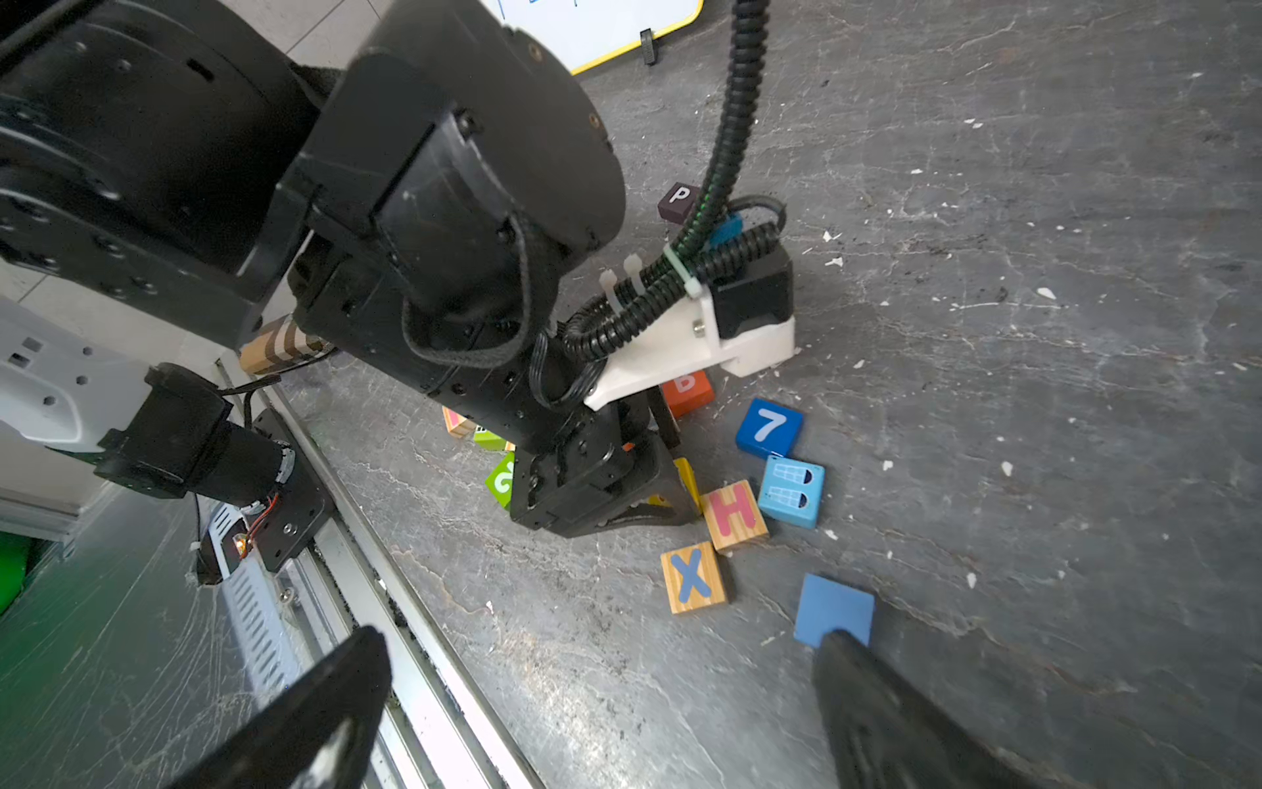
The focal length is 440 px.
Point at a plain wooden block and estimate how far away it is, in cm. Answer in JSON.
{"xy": [729, 505], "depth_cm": 24.8}
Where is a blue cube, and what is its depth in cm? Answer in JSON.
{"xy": [791, 491], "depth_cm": 23.5}
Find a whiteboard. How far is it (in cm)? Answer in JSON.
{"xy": [585, 31], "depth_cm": 53.5}
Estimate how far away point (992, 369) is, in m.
0.242
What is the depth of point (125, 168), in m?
0.103
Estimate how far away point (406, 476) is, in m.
0.378
